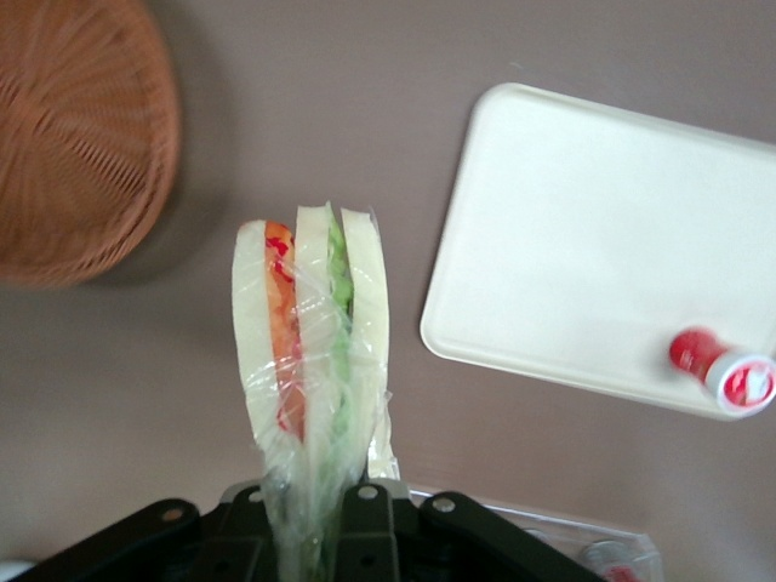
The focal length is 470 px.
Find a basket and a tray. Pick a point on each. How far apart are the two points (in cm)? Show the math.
Basket: pixel (73, 135), depth ~ 41.9 cm
Tray: pixel (582, 232), depth ~ 45.6 cm
Difference in the image plane ~ 47.8 cm
Depth difference = 45.6 - 41.9 = 3.7 cm
Total distance = sqrt(difference in the image plane**2 + depth difference**2) = sqrt(47.8**2 + 3.7**2) = 47.9 cm
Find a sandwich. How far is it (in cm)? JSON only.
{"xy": [313, 352], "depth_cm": 13.8}
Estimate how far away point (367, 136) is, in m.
0.43
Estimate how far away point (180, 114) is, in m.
0.43
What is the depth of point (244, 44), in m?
0.41
